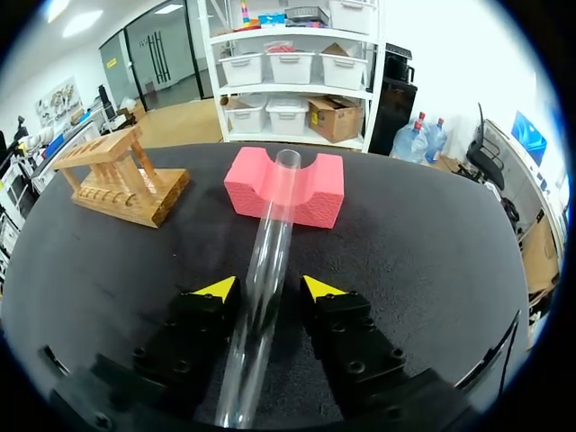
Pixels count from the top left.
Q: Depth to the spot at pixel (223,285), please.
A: I'd estimate 91 millimeters.
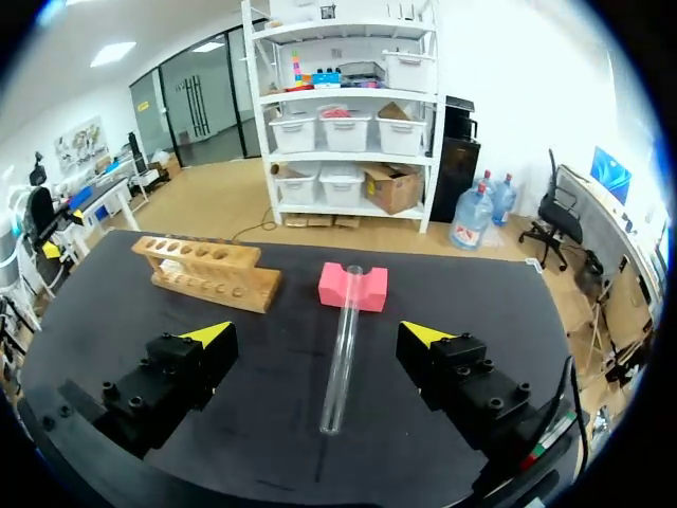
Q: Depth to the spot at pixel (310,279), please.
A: I'd estimate 320 millimeters.
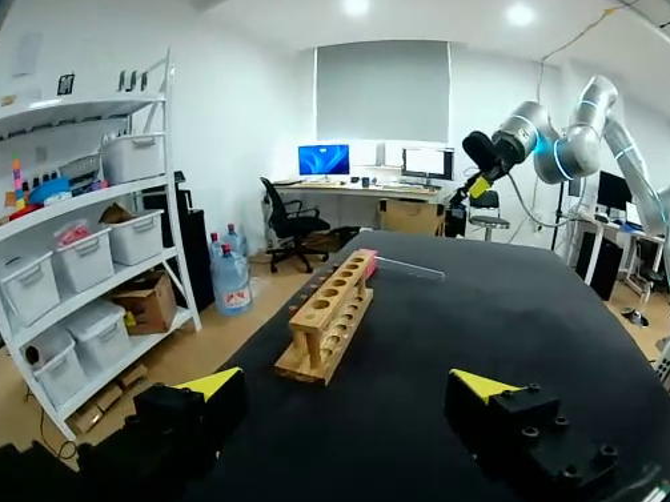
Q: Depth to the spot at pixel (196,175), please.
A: I'd estimate 2095 millimeters.
